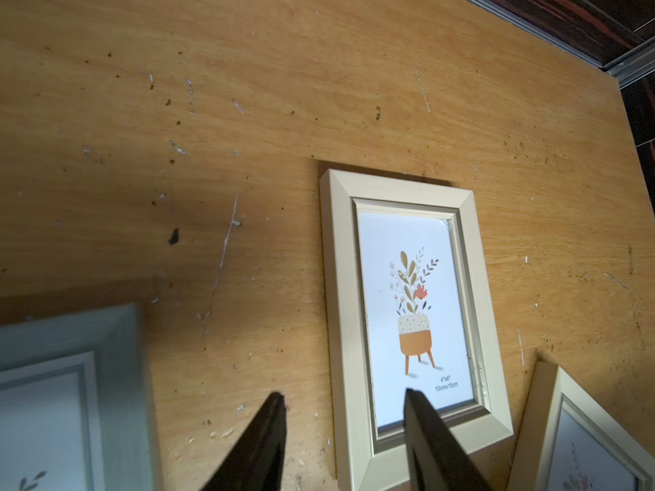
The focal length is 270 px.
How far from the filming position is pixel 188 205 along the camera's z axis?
0.172 meters

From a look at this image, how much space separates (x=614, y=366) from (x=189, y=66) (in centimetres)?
52.3

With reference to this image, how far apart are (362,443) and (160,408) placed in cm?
12.2

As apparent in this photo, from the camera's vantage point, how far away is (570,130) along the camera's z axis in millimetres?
386

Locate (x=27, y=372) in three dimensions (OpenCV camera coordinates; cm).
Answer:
(-13.1, 5.2, 12.4)

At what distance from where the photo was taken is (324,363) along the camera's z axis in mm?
187

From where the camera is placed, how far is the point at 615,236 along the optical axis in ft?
1.244

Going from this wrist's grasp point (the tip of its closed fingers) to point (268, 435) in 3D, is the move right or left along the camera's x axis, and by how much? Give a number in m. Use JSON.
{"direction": "left", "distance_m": 0.019}

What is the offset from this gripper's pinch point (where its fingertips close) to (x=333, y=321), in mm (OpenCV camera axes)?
(1, -1, 95)

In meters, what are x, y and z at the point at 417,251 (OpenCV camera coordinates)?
(0.076, 0.005, 0.229)

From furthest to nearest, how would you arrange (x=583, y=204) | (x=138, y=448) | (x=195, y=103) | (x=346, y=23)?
(x=583, y=204)
(x=346, y=23)
(x=195, y=103)
(x=138, y=448)

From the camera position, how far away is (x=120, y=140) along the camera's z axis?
0.165 m

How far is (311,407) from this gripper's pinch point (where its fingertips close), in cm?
9.6

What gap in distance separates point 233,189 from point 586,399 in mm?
365

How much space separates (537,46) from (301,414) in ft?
1.790

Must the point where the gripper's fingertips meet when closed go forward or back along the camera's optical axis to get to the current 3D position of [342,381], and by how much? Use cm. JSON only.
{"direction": "forward", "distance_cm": 8.5}

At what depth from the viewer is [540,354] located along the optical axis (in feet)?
0.889

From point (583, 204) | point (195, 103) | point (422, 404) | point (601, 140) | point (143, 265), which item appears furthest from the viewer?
point (601, 140)

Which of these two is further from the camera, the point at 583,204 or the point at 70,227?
the point at 583,204

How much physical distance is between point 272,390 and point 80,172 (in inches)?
6.26

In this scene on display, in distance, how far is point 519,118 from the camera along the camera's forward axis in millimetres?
337

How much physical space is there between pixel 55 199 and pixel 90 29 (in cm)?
10.1

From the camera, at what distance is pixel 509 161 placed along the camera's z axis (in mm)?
312

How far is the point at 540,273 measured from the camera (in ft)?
0.969

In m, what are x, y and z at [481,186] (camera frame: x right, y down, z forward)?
(0.162, -0.057, 0.284)

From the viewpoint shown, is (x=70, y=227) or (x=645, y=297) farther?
(x=645, y=297)

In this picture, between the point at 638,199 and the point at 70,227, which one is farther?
the point at 638,199
